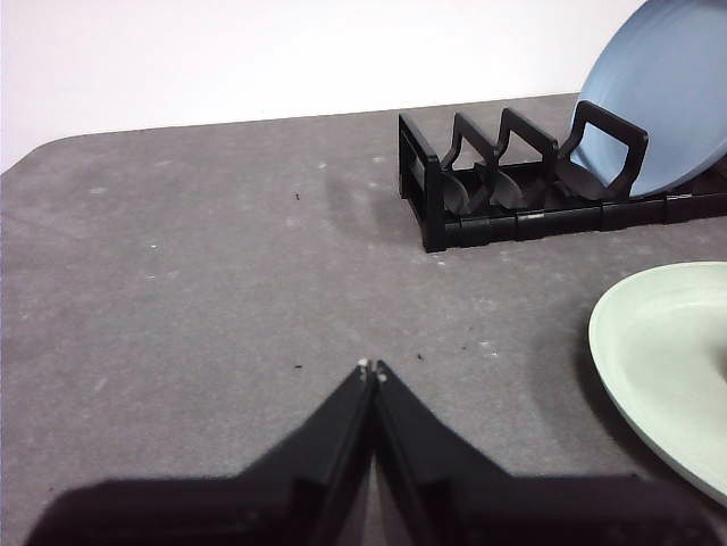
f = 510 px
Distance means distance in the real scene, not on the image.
distance pixel <222, 291> to pixel <165, 242> = 10.3 centimeters
farther object (pixel <165, 242> | pixel <198, 61>) = pixel <198, 61>
Distance (pixel <536, 281>, pixel <433, 312>) = 8.3 centimeters
camera-to-pixel <308, 278> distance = 38.2 centimeters
pixel <222, 291> camera distance = 37.2 centimeters
pixel <198, 61> → pixel <308, 278> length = 46.4 centimeters
less depth (pixel <433, 312> vs pixel <688, 49>) = pixel <433, 312>
